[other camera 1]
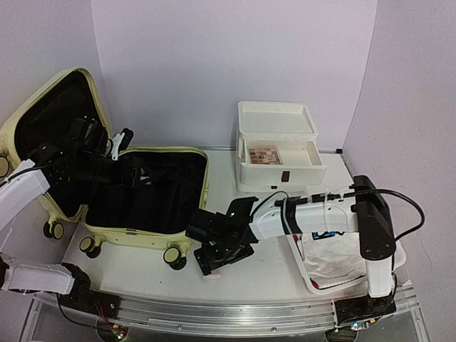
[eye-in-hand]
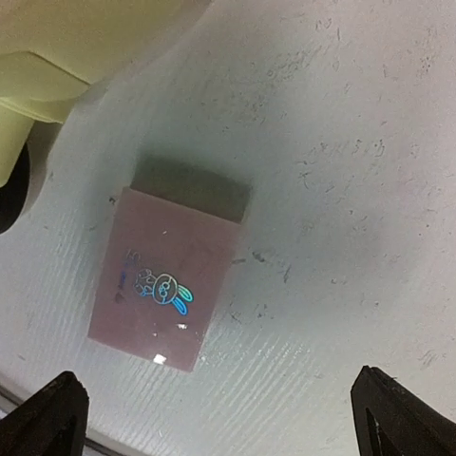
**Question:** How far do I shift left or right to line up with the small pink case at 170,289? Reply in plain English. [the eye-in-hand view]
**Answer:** Seen from the wrist camera, the small pink case at 170,289 is offset from the fingertips by 2.1cm left.

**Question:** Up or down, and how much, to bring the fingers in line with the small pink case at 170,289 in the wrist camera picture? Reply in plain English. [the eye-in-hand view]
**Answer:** Aligning the fingers with the small pink case at 170,289, as seen in the wrist camera, takes a vertical move of 0.4cm up.

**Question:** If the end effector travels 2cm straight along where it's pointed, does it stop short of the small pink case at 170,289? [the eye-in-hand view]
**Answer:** yes

